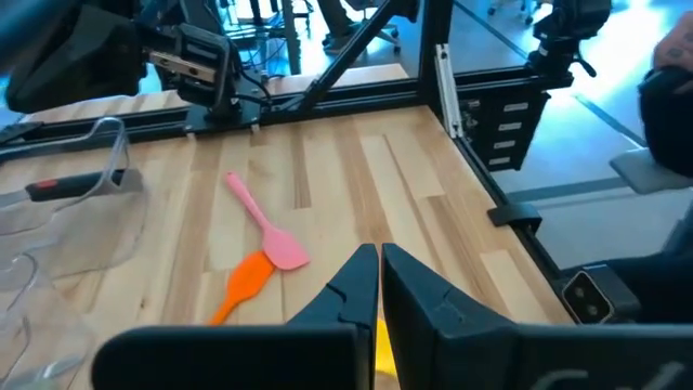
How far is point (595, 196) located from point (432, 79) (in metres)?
1.409

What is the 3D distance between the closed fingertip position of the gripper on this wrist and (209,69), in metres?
0.219

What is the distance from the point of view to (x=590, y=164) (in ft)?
5.749

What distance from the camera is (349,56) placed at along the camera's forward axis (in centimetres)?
55.1

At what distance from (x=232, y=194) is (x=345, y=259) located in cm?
19.7

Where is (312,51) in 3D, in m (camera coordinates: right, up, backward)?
(-0.295, 1.186, -2.826)

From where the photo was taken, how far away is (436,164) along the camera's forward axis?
51.3cm

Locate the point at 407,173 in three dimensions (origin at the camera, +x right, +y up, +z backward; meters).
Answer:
(0.083, 0.035, -0.499)

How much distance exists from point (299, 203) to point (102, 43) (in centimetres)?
28.5

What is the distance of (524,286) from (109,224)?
0.505m

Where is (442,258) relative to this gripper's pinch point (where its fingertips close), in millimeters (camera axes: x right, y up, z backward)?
(94, -48, -282)

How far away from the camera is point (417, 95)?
624 mm

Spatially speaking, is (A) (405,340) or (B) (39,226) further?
(B) (39,226)

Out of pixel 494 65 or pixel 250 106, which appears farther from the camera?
pixel 494 65

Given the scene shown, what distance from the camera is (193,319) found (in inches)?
13.86

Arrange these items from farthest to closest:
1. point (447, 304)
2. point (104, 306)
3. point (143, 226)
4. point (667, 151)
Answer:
point (667, 151) → point (143, 226) → point (104, 306) → point (447, 304)

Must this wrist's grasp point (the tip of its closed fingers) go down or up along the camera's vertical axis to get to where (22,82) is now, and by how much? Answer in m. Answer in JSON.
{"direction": "up", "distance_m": 0.082}

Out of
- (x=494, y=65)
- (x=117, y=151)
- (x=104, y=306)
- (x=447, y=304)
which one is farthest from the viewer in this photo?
(x=494, y=65)

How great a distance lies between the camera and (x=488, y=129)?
681mm

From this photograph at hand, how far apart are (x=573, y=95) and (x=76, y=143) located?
2.592 m

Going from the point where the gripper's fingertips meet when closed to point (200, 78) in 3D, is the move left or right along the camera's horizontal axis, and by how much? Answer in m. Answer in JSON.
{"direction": "left", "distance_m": 0.123}

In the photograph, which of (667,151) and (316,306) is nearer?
(316,306)

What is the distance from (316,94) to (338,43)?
2425 mm

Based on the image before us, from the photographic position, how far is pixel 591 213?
1513 millimetres

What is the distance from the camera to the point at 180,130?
0.591 meters

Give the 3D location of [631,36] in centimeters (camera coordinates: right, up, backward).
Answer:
(234.3, 134.2, -287.5)

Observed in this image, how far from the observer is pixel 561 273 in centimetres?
37.0
